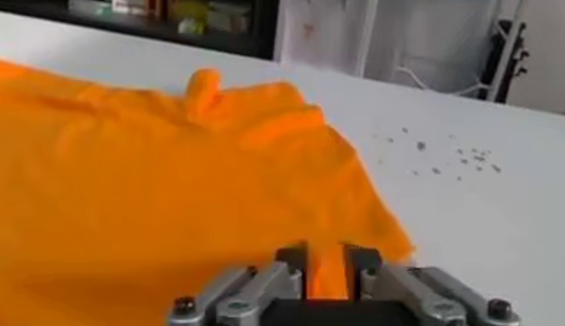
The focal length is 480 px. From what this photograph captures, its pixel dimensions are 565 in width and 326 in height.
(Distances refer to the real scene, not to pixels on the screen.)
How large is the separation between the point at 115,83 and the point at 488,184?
0.369 metres

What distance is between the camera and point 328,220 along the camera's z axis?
0.333 metres

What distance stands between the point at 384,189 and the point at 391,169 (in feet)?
0.113

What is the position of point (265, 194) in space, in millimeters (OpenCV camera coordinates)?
(-12, 23, 354)

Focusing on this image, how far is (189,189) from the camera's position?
348mm

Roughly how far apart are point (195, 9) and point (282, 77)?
1.349 meters

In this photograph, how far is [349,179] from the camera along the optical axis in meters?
0.377

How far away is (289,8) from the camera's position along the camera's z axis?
1.450 m

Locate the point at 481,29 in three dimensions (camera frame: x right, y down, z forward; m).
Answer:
(0.753, -0.502, 1.741)

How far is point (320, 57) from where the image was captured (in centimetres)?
154.1

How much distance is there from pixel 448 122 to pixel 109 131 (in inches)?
13.24

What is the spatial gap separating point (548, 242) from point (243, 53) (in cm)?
140.0

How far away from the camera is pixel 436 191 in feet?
1.258

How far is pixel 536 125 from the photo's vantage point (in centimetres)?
52.1

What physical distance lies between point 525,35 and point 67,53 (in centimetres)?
169.5

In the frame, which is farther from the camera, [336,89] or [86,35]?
[86,35]

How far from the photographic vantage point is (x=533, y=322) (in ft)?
0.907

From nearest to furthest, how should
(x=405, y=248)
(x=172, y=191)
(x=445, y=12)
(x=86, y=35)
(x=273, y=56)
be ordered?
(x=405, y=248) → (x=172, y=191) → (x=86, y=35) → (x=273, y=56) → (x=445, y=12)

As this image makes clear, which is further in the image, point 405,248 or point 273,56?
point 273,56

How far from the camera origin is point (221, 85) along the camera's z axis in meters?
0.513

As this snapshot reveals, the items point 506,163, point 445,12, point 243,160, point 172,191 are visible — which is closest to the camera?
point 172,191

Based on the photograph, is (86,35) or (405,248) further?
(86,35)

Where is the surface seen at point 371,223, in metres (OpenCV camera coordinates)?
(0.063, 0.042, 0.334)
